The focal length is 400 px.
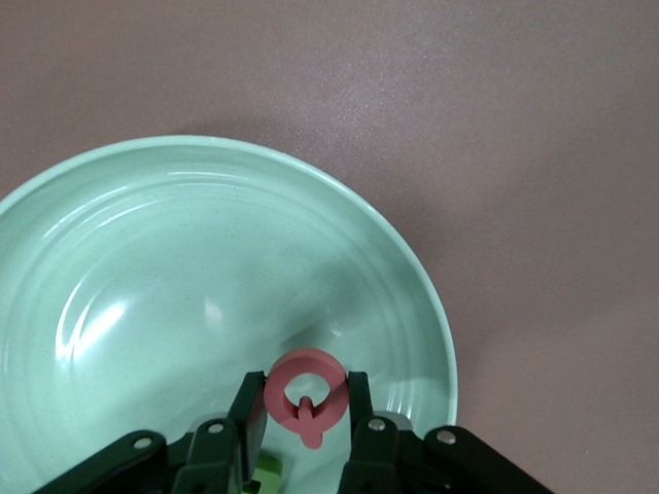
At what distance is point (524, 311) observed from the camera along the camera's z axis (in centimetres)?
17.5

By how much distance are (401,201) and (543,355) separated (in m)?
0.096

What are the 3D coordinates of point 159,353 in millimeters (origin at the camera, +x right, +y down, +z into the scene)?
(-73, 45, 168)

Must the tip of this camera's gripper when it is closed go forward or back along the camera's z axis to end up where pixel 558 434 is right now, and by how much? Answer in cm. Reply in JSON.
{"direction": "forward", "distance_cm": 2.1}

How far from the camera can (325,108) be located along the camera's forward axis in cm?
15.9

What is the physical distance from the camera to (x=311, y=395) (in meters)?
0.170

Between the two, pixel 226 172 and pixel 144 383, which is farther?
pixel 144 383

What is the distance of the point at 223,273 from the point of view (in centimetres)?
16.4

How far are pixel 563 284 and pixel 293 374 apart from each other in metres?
0.123

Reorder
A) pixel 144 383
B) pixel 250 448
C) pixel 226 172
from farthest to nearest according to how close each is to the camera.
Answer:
pixel 144 383 > pixel 226 172 > pixel 250 448

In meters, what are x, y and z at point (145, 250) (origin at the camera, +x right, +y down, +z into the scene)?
(-0.076, 0.001, 0.161)

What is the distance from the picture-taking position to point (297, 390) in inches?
6.59

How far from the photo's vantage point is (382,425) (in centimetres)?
11.5

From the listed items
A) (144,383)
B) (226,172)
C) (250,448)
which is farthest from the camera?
(144,383)

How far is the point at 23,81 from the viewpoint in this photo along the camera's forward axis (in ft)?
0.505

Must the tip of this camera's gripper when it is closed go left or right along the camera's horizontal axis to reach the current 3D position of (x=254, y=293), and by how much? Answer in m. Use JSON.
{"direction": "left", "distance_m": 0.021}

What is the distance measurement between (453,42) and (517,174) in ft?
0.194

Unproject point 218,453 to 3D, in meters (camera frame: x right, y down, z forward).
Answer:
(-0.030, 0.054, 0.104)

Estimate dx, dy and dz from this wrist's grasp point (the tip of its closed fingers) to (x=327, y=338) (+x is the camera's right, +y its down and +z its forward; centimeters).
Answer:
(0.9, -2.2, 0.5)

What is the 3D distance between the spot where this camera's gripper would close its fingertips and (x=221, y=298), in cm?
5.2

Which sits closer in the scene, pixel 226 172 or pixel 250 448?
pixel 250 448

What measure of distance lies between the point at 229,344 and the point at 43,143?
0.361 feet

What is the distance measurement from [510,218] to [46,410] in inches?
8.38

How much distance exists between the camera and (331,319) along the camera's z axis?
168 millimetres

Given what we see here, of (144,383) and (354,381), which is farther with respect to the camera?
(144,383)

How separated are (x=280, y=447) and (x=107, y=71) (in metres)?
0.172

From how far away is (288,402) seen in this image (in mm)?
151
